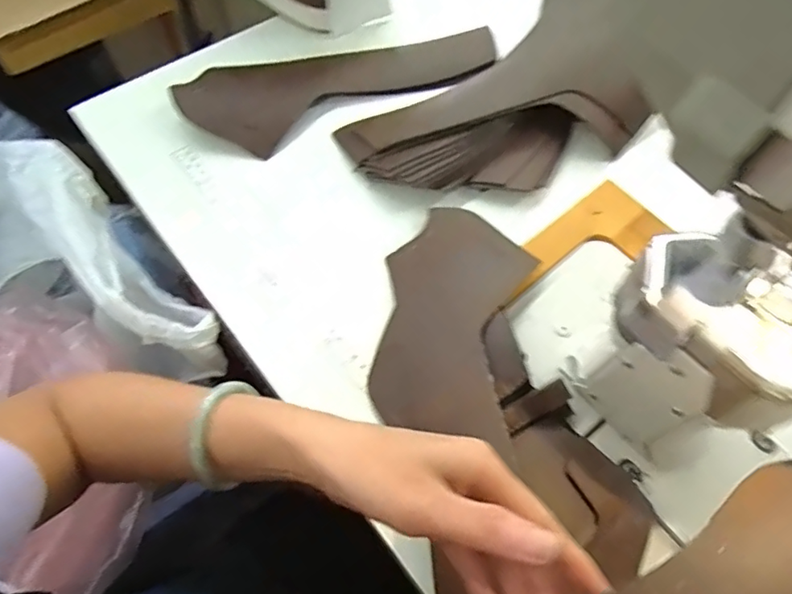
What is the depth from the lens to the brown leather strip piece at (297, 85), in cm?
55.9
